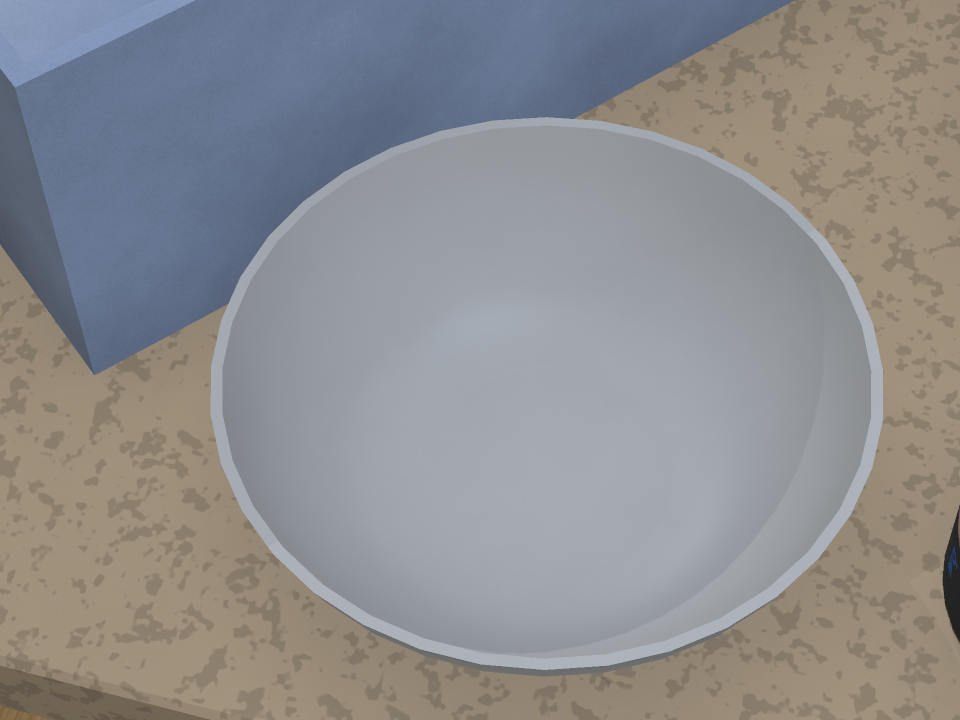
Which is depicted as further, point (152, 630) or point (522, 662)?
point (152, 630)

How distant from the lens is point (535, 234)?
2.068 feet

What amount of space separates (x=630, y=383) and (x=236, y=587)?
12.3cm

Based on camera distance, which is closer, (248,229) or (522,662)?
(522,662)

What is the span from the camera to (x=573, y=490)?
0.602 m

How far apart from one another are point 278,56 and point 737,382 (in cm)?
15.2

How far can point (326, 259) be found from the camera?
24.00 inches

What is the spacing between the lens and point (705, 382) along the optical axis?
0.616 metres

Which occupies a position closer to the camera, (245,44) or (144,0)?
(245,44)

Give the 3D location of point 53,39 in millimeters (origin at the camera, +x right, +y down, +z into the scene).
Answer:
(-135, -101, 705)

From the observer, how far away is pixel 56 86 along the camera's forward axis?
543mm

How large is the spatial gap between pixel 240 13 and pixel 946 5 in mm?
257

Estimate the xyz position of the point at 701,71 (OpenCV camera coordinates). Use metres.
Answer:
(0.069, -0.090, 0.696)

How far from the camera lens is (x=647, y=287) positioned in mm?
627

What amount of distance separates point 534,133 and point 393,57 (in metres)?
0.044

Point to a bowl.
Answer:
(546, 395)

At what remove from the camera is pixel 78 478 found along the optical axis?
612 millimetres

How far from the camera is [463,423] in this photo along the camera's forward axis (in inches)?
24.24
